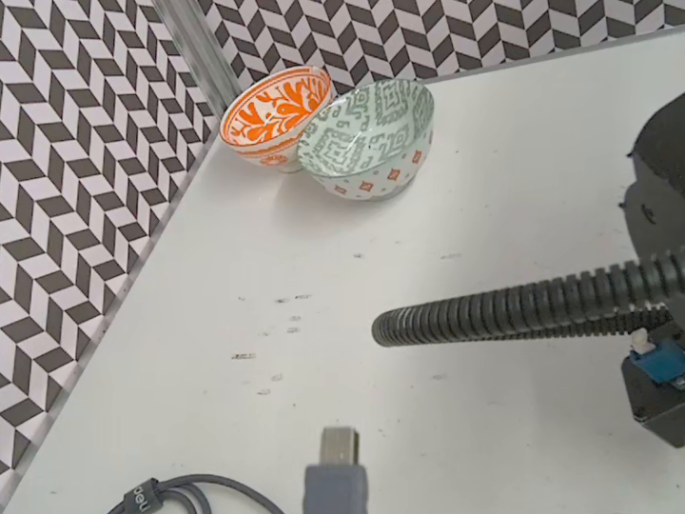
**Which is more close to camera, the spot at pixel [644, 478] or the spot at pixel [29, 162]? Format: JSON**
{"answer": "spot at pixel [644, 478]"}

**Which sits in front relative to the camera, the spot at pixel [460, 133] or the spot at pixel [386, 24]? Format: JSON**
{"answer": "spot at pixel [460, 133]"}

**Estimate, in the real 3D scene, the distance from the spot at pixel [29, 162] to the spot at pixel [460, 133]. (in cm) Roughly is fine. Format: JSON**
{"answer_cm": 36}

**What depth does the camera see the spot at pixel [287, 42] at, in cm? Roughly is fine. Format: JSON**
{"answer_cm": 71}

**How far does the spot at pixel [656, 351] lie from the point of view of this shot, in cm? Roughly is fine. Format: JSON**
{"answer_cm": 26}

**In this picture, how far from the camera is the spot at pixel [115, 422], in cm? Roughly is fine. Format: JSON**
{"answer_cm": 47}

